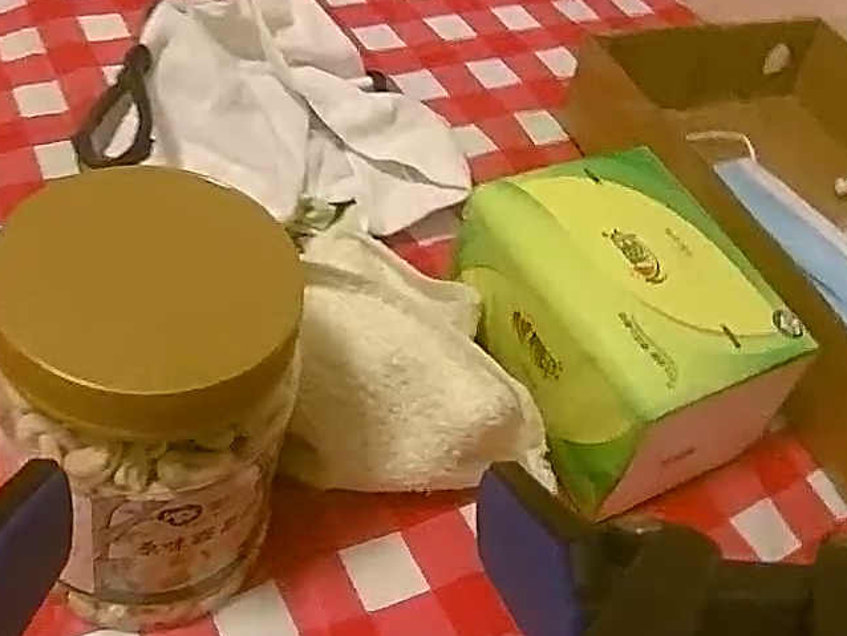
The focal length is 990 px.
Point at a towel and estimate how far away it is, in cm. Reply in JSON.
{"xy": [263, 96], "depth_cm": 47.9}
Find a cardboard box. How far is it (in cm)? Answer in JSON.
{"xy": [802, 90], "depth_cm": 62.2}
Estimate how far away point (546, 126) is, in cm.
57.4
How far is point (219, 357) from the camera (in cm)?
26.4
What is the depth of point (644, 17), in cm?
68.8
